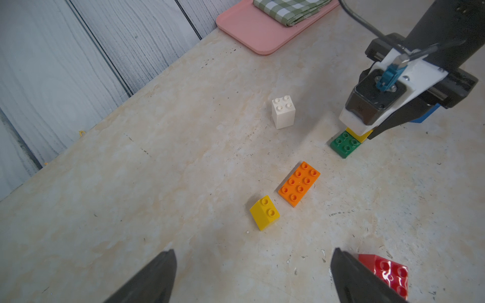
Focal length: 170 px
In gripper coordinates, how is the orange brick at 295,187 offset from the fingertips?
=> right 0.071 meters; down 0.060 meters; forward 0.140 meters
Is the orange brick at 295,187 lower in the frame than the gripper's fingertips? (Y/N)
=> N
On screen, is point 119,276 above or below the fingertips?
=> below
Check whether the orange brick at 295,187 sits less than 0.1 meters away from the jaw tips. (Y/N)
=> N
